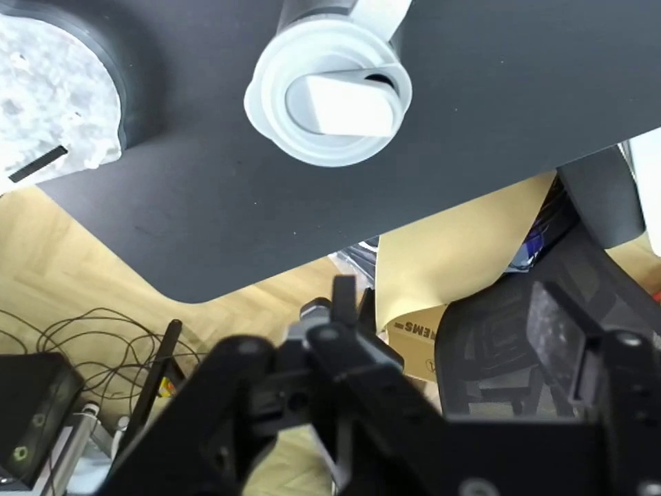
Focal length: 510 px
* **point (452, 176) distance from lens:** 59.0 centimetres.
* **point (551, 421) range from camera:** 9.4 centimetres.
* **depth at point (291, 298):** 191.4 centimetres.
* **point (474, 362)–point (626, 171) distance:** 47.5 centimetres.
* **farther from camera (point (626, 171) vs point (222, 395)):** Point (626, 171).
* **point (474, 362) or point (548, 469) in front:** Point (548, 469).
